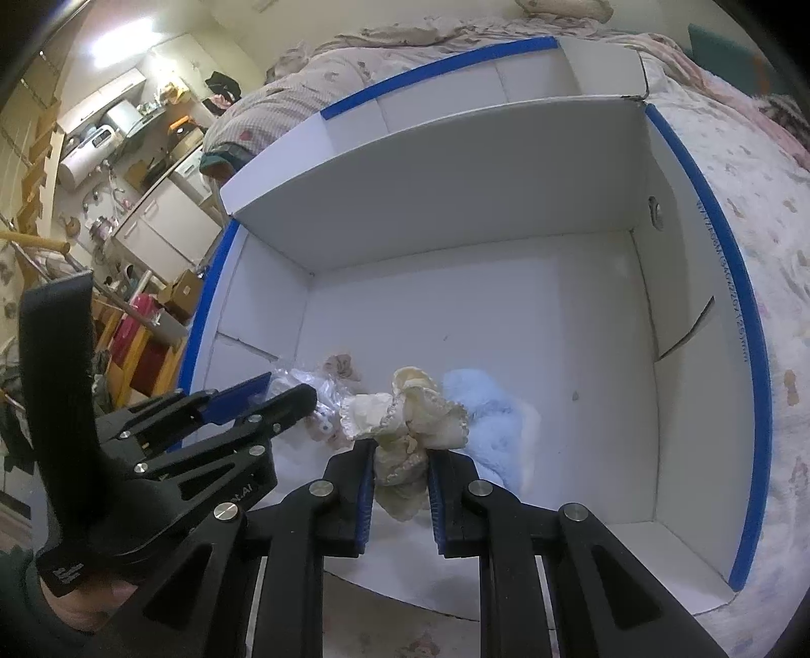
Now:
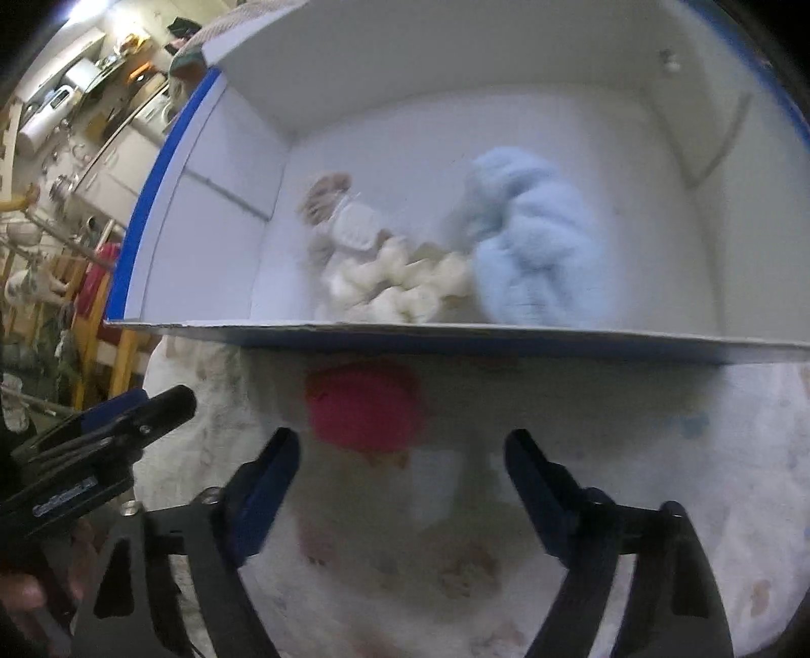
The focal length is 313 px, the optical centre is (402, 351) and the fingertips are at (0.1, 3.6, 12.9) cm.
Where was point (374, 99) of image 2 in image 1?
[380, 252]
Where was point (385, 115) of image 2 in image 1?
[389, 271]
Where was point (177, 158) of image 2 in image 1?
[211, 318]
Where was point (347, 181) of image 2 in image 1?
[350, 362]
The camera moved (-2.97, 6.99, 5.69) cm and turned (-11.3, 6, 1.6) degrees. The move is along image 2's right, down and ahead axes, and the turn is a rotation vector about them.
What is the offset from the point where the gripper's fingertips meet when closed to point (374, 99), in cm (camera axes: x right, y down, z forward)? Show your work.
In image 1: (380, 252)
Lens distortion: too large to triangulate
Estimated depth ≈ 20.4 cm
Right of the camera ≈ -2.5 cm
Down from the camera ≈ -21.8 cm
From the fingertips = (right, down, depth) − fingertips = (-2.5, -21.8, 20.4) − (0.1, 3.6, 12.9) = (-2.6, -25.4, 7.5) cm
Between the fingers? no
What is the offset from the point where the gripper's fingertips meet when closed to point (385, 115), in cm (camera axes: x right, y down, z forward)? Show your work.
In image 1: (389, 271)
Lens distortion: too large to triangulate
Estimated depth ≈ 20.5 cm
Right of the camera ≈ -1.5 cm
Down from the camera ≈ -19.7 cm
From the fingertips = (right, down, depth) − fingertips = (-1.5, -19.7, 20.5) − (0.1, 3.6, 12.9) = (-1.6, -23.3, 7.6) cm
Between the fingers? no
